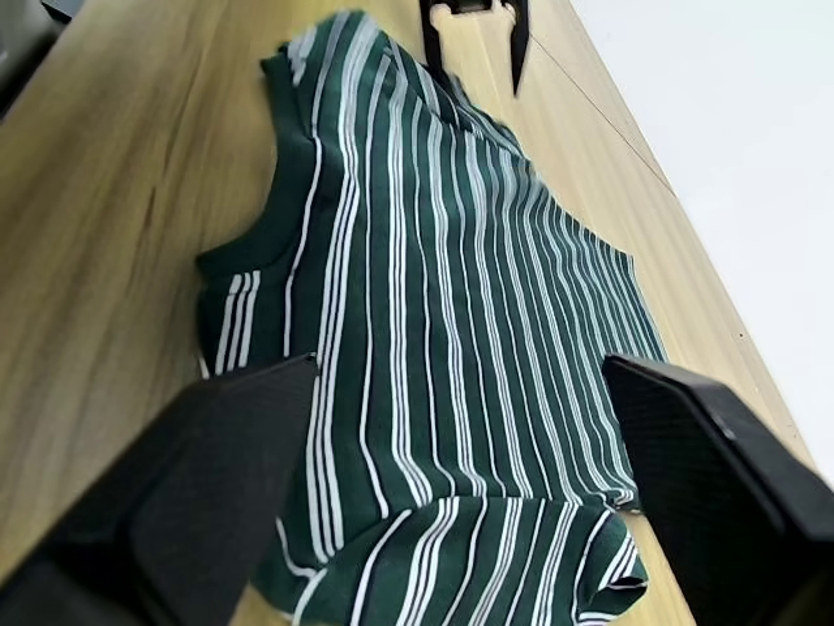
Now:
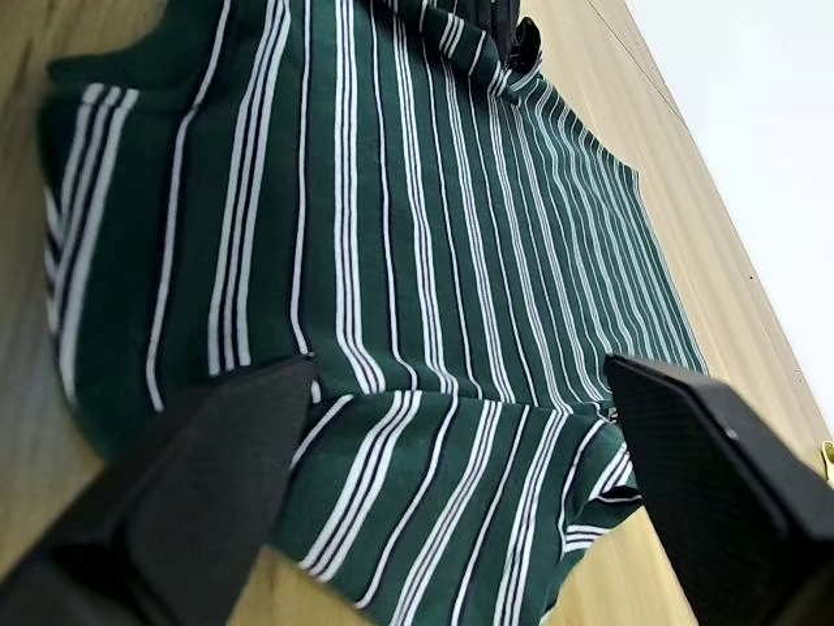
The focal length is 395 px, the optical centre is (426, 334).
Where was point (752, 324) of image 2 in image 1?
[742, 380]
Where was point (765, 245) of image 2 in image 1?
[753, 304]
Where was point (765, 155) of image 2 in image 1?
[748, 221]
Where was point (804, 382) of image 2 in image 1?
[799, 437]
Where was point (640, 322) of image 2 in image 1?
hidden
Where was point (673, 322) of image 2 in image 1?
hidden
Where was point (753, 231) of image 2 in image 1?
[741, 290]
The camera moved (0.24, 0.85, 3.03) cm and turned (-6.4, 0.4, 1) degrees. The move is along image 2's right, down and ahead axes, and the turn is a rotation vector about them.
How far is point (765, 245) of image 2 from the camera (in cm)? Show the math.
Match in image 1: (753, 304)
Lens distortion: small
Corrected for the turn = (753, 304) rotated by (6.4, -0.4, -1) degrees = (752, 254)
Shift in x = 752 - 765 = -13 px
Pixels from centre = 752 - 426 = 326 px
Depth = (focal length * move right - pixels from centre * move ahead) / shift = (395 * 0.24 - 326 * 3.03) / (-13) = (94.8 - 987.78) / (-13) = -892.98 / (-13) = 68.7 cm
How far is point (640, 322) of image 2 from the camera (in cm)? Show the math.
Match in image 1: hidden, so can't triangulate
Estimated depth: about 31.0 cm
